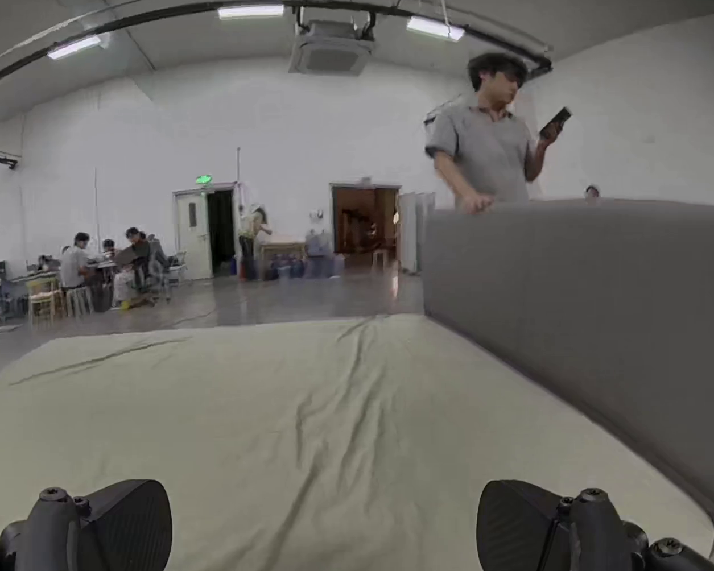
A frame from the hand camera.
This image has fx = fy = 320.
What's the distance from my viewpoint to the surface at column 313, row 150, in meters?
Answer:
7.027m
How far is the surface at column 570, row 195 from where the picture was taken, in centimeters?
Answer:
630.6cm
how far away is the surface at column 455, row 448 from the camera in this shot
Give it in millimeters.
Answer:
554mm
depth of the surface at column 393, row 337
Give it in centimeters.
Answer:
122.8cm
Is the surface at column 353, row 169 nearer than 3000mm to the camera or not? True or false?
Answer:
false
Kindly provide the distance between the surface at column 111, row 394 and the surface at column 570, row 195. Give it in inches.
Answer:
326.8in
